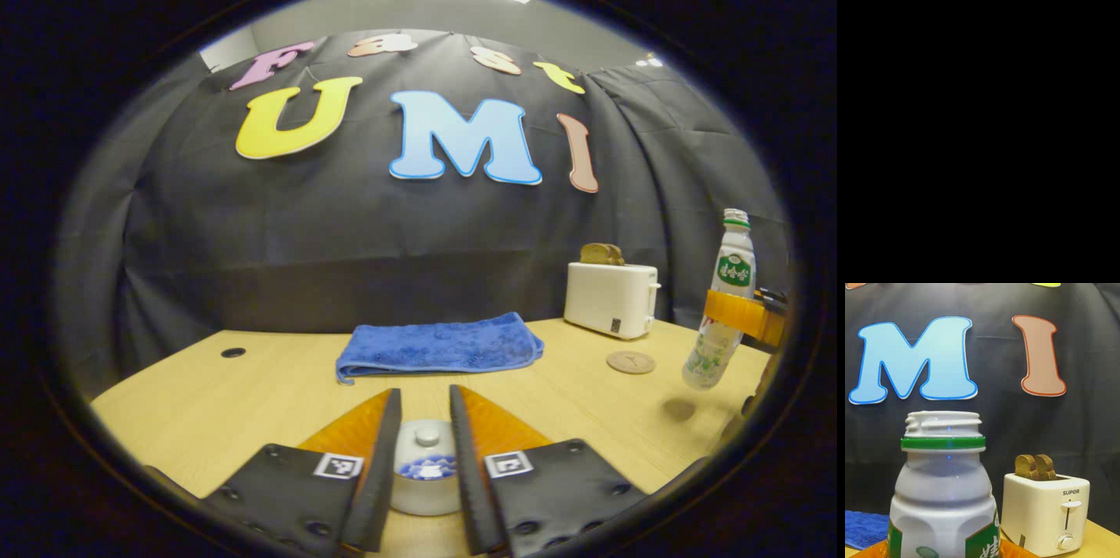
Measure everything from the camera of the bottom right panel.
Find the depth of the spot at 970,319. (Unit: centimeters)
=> 60.8 centimeters
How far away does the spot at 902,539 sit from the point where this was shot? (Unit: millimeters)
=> 73 millimeters
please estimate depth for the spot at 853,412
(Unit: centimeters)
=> 51.1 centimeters
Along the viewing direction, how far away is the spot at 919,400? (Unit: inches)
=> 21.1 inches
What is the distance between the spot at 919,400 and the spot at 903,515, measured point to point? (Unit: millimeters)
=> 491 millimeters
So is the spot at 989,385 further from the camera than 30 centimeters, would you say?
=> yes
